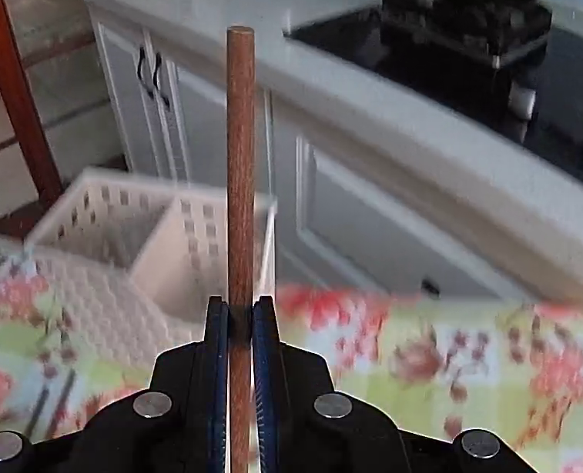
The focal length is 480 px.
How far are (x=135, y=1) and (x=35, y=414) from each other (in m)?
0.787

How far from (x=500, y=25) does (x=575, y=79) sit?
0.435ft

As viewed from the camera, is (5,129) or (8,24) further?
(5,129)

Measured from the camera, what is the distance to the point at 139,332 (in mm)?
310

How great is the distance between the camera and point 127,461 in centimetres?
6.7

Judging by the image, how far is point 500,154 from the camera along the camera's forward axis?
42.9 centimetres

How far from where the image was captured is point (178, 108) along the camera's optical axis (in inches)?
36.66

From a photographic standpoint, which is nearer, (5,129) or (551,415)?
(551,415)

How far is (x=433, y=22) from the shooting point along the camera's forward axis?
619 mm

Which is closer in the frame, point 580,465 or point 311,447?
point 311,447

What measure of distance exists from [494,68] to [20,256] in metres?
0.622

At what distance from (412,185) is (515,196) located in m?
0.146

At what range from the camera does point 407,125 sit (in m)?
0.464

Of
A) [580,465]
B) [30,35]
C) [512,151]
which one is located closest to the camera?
[580,465]

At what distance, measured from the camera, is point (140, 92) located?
1041 millimetres

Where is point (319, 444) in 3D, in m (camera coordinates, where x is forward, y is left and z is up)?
(0.080, -0.006, -0.037)

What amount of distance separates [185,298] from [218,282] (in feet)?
0.099

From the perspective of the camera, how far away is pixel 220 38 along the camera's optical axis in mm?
638

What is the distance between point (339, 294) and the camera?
0.431 metres

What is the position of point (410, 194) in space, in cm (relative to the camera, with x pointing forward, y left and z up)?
(53.3, -13.6, 4.7)

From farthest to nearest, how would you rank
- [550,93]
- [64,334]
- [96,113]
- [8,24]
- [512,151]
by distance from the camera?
[96,113]
[8,24]
[550,93]
[512,151]
[64,334]

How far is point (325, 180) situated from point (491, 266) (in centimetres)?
26.3

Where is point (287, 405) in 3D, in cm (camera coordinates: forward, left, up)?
(8.8, 0.0, -3.3)
